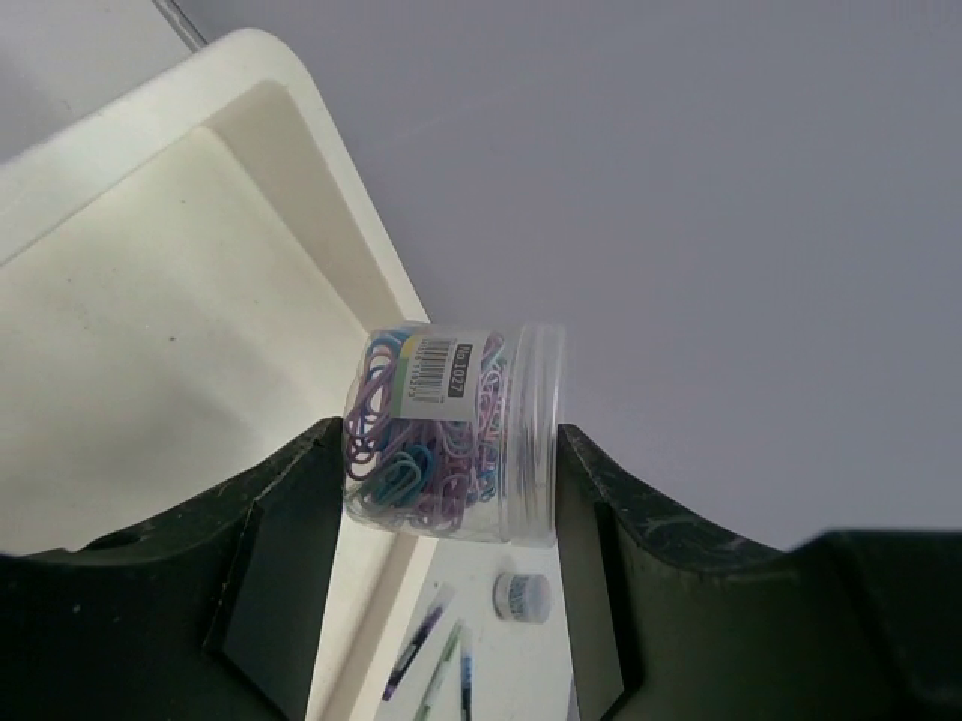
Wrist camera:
Prompt: What is the fingertip distance to the paper-clip jar?
Response: 0.5 inches

